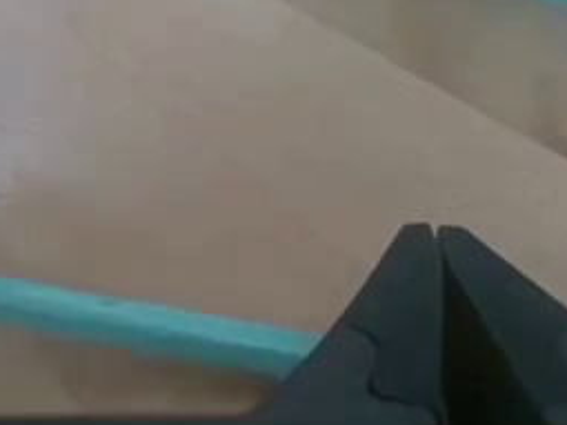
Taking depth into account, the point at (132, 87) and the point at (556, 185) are 10.3 centimetres apart.
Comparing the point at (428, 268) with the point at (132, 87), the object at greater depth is the point at (132, 87).
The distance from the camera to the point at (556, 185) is 14.0 centimetres.
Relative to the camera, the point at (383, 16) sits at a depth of 19.1 centimetres.
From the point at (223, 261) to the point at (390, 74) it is 6.7 centimetres.
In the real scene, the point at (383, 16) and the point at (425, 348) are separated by 14.2 centimetres, point to point.
